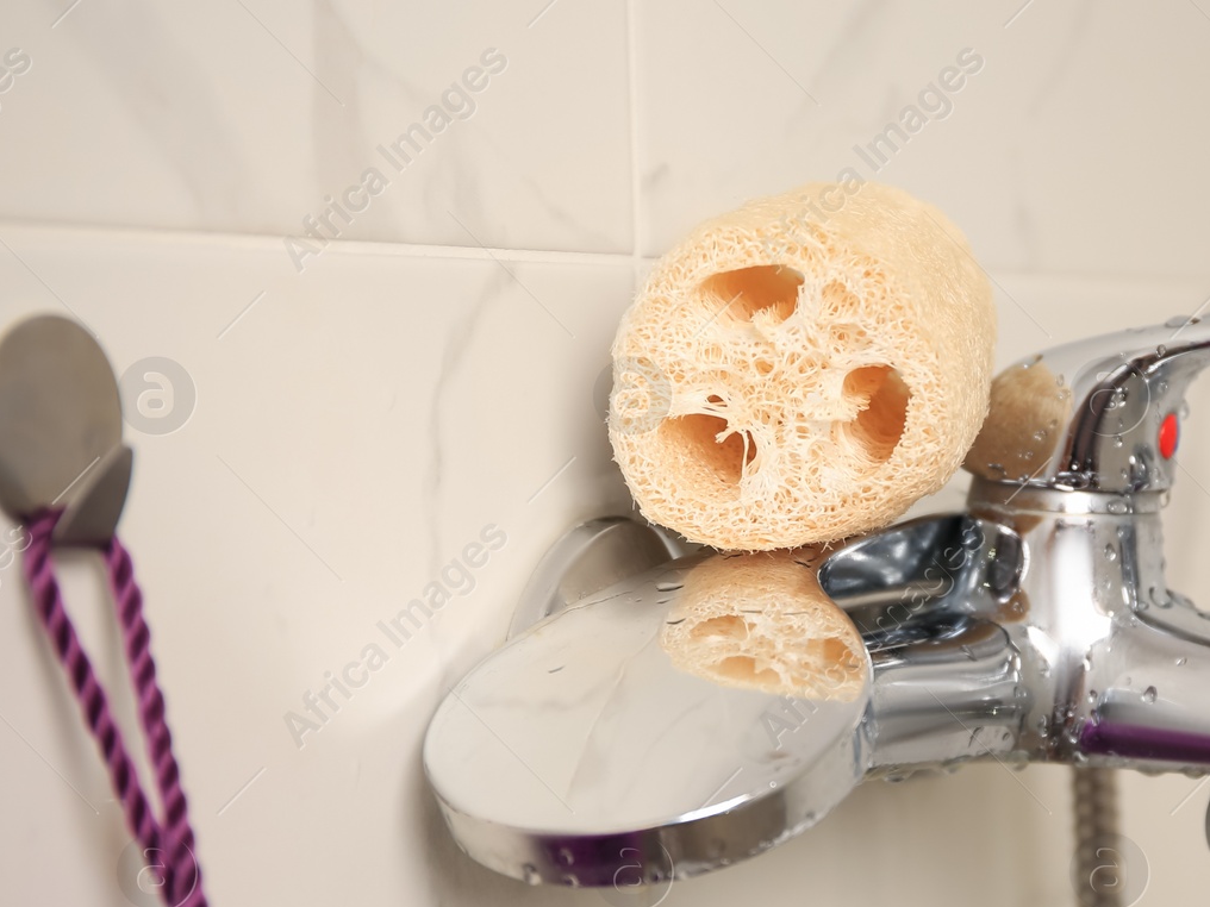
Q: How wide must the gripper open to fit around the loofah sponge at (804,368)? Roughly is fine. Reply in plain English.
A: Edge to edge, the loofah sponge at (804,368) spans 80 millimeters.
Q: what is distance of the loofah sponge at (804,368) to the camera
Roughly is fine. Reply in plain English.
A: From the viewpoint of this photo, the loofah sponge at (804,368) is 402 millimeters away.
Q: i need the depth for the twisted purple rope at (118,758)
Roughly is fine. Reply in plain English.
A: In camera coordinates, the twisted purple rope at (118,758) has a depth of 352 millimeters.
